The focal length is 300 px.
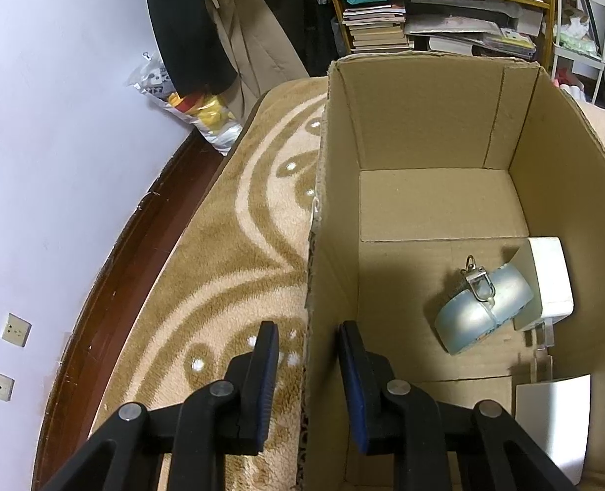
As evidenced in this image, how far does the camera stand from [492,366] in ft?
0.501

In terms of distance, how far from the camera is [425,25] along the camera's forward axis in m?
0.712

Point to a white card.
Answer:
(556, 416)

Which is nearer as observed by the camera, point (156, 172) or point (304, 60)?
point (304, 60)

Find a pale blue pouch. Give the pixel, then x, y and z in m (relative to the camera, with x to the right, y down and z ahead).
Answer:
(484,308), at (0.093, 0.032, 0.133)

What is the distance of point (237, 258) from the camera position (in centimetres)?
27.7

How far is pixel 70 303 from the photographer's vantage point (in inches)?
30.90

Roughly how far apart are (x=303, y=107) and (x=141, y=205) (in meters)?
0.836

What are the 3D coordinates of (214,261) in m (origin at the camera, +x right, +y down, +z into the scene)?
(-0.084, 0.015, 0.284)

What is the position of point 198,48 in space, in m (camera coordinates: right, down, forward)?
(-0.299, -0.569, 0.706)

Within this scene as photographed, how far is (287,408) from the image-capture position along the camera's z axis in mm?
187

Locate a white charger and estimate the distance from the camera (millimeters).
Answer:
[551, 276], 129 millimeters

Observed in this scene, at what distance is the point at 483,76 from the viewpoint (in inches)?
5.86

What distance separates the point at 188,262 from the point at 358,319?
0.185 meters

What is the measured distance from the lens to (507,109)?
163 mm

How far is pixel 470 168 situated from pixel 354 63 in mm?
136

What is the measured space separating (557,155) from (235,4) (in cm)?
90.8

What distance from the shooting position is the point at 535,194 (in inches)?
6.84

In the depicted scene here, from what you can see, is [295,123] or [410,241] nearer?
[410,241]

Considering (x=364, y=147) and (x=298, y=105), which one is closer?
(x=364, y=147)

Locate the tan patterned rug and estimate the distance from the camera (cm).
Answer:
[232, 236], 29.5 cm
